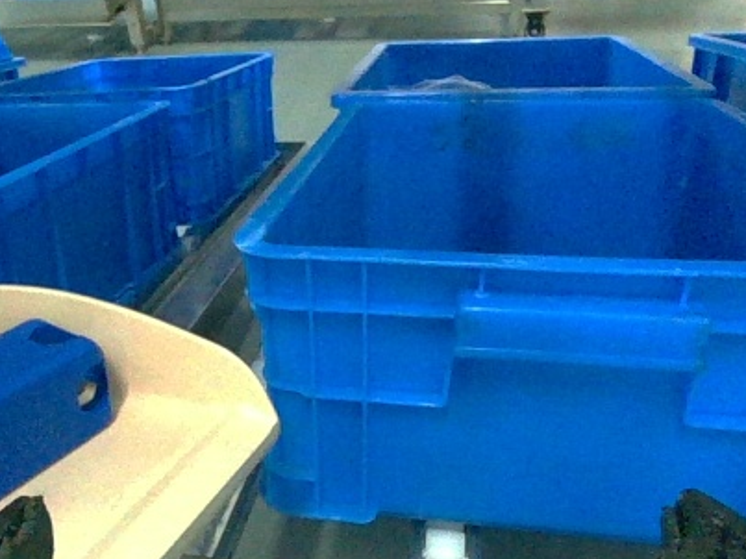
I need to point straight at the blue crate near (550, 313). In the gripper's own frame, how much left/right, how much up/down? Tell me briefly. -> Shift 4.2 inches right and 2.9 inches down.
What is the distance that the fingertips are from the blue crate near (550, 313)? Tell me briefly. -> That's about 9.7 inches.
